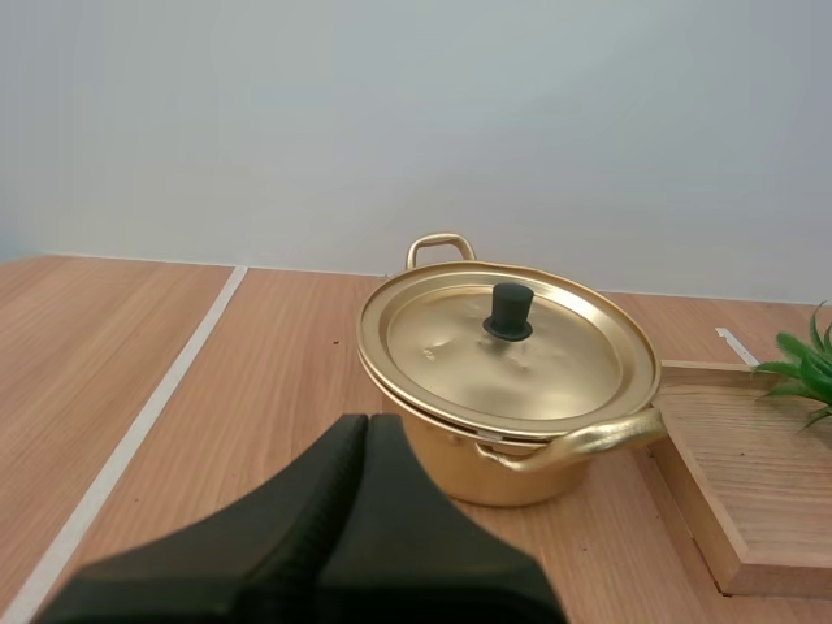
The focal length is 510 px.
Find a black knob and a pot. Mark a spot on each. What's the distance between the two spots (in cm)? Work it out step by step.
Black knob: at (507, 324), depth ~ 27.6 cm
Pot: at (518, 376), depth ~ 25.5 cm
Gap across the image ~ 2.6 cm
Depth gap = 27.6 - 25.5 = 2.1 cm
Distance = sqrt(gap across the image**2 + depth gap**2) = sqrt(2.6**2 + 2.1**2) = 3.3 cm
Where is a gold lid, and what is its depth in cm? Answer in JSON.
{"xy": [585, 369], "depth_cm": 26.6}
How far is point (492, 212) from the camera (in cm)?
46.3
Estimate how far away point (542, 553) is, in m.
0.252
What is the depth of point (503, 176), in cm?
44.6
